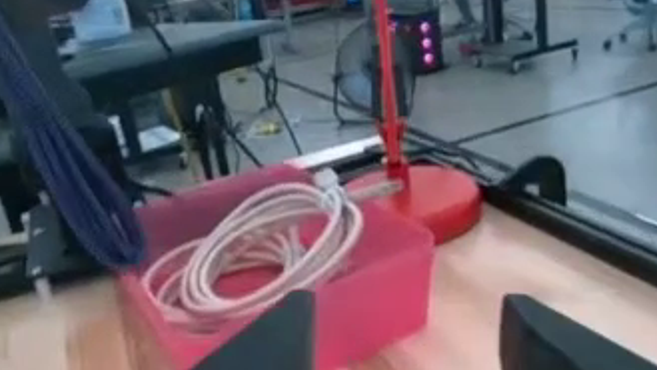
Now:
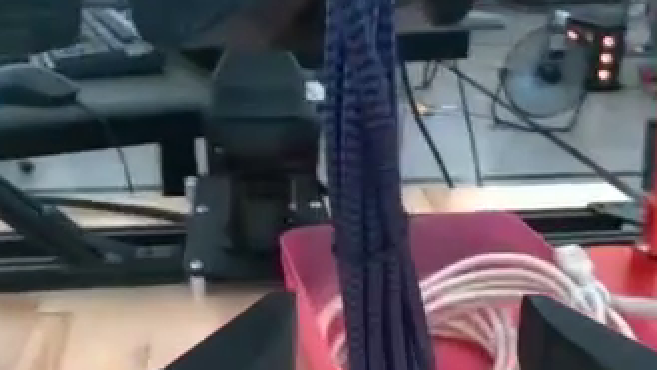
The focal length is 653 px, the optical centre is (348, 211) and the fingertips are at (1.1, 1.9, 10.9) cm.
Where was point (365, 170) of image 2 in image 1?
[5, 76]
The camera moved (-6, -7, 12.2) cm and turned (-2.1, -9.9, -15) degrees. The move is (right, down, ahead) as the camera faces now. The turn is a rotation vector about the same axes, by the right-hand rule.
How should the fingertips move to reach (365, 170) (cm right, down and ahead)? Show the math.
Match in image 1: (5, 76)
Lens distortion: small
Corrected for the turn = (5, 76) rotated by (2.1, 9.9, 15) degrees = (180, -5)
Parallax in x = 180 - 365 = -185 px
Pixels from centre = 180 - 348 = -168 px
Depth = (focal length × move right - pixels from centre × move ahead) / parallax = (653 × (-6) - (-168) × 12.2) / (-185) = (-3918 - (-2049.6)) / (-185) = -1868.4 / (-185) = 10.1 cm
Right of the camera = (x - centre x) × depth / focal length = (365 - 348) × 10.1 / 653 = 0.3 cm
Down from the camera = (y - centre y) × depth / focal length = (170 - 211) × 10.1 / 653 = -0.6 cm
Offset = (right, down, depth) - fingertips = (0.3, -0.6, 10.1) - (1.1, 1.9, 10.9) = (-0.8, -2.5, -0.8) cm
Between the fingers? no
